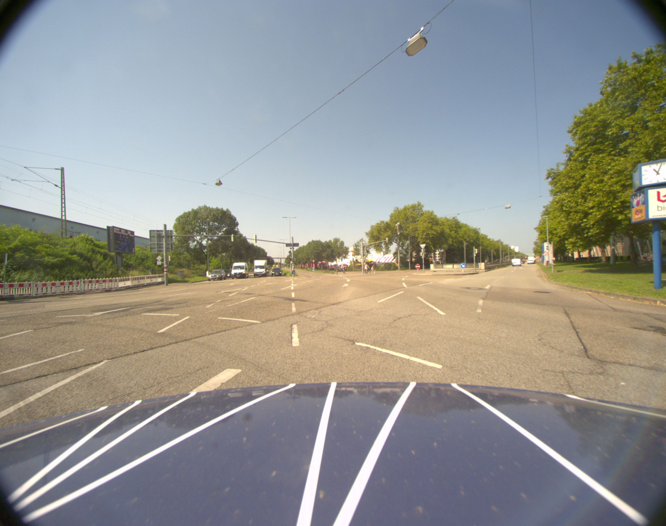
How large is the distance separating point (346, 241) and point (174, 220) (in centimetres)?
4279

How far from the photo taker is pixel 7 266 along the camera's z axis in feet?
55.7

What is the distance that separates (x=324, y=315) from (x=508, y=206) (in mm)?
32208

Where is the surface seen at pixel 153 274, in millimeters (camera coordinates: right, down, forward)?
(-22527, 1171, 29064)

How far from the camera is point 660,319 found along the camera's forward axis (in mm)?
6373

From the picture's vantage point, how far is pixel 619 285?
40.0ft

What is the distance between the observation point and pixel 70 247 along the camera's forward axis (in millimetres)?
24315

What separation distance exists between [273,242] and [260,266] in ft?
29.4

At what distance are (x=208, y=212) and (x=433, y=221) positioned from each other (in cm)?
4725

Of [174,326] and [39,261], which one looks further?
[39,261]

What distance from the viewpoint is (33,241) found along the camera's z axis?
67.7 feet

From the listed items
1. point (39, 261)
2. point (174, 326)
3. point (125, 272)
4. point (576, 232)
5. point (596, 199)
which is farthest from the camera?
point (125, 272)

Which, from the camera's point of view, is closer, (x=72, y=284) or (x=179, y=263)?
(x=72, y=284)

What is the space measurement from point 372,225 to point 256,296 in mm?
53456

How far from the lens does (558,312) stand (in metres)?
7.26

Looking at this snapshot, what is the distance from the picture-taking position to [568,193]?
63.6ft

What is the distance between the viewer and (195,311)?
8305 mm

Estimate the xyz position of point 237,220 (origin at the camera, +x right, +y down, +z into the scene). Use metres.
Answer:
(-18.30, -8.51, 44.13)

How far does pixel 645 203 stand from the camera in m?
9.70

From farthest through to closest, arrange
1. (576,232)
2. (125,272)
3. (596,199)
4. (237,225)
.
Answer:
(237,225) → (125,272) → (576,232) → (596,199)

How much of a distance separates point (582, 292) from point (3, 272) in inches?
1407

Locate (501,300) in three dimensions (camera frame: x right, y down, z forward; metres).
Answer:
(6.45, 1.36, 9.03)

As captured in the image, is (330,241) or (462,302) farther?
(330,241)
